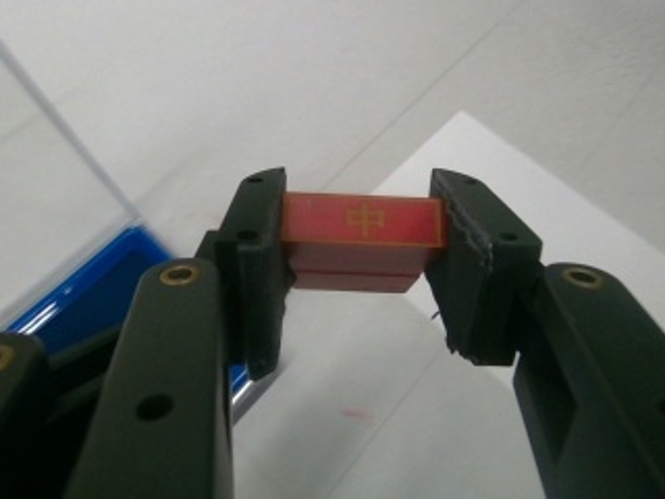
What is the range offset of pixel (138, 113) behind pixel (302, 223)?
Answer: Around 138 millimeters.
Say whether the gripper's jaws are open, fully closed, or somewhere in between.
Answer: The jaws are partly closed, with a gap between them filled by a red block.
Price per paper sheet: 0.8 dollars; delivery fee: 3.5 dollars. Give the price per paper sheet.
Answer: Each paper sheet costs 0.8 dollars.
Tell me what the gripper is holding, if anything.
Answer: The gripper is holding a small red block with a gold-coloured symbol on it.
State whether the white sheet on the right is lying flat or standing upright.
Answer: The white sheet is lying flat.
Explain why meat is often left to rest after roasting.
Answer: Resting helps the meat keep more of its juices when it is cut.
